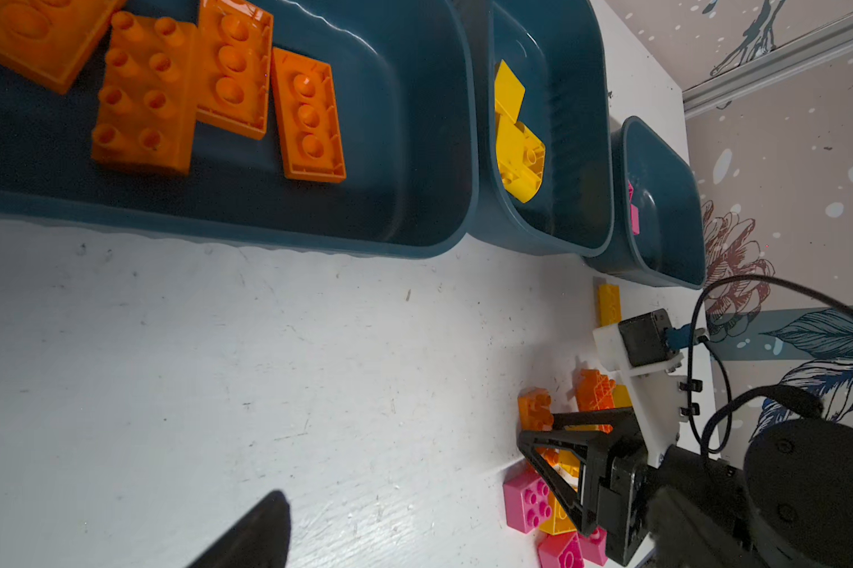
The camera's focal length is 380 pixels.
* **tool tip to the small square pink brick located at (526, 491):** 228 mm
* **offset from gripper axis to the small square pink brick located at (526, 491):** right 46 mm, then down 176 mm
